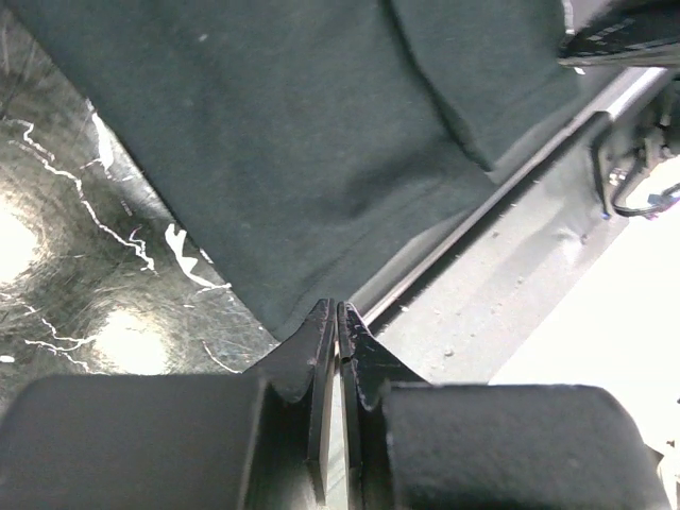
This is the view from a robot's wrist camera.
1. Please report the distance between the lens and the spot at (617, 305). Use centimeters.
40.9
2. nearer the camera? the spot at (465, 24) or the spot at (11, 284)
spot at (11, 284)
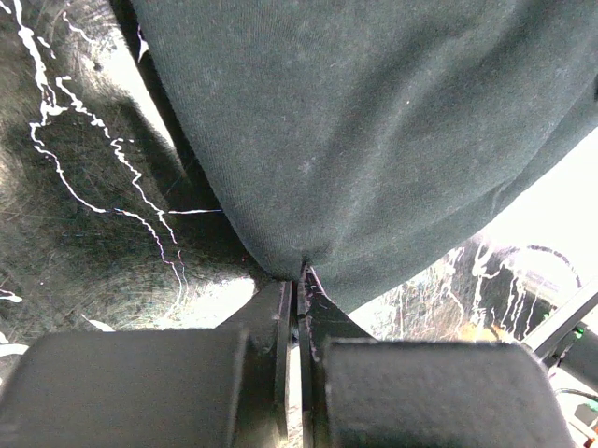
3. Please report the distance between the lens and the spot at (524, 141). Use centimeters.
18.0
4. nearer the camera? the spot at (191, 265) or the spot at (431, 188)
spot at (191, 265)
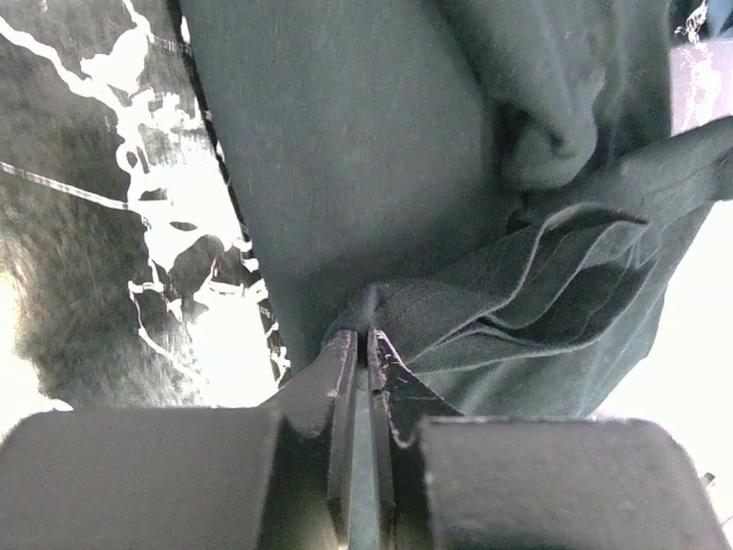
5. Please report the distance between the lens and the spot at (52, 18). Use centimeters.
11.5
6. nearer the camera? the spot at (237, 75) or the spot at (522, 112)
spot at (237, 75)
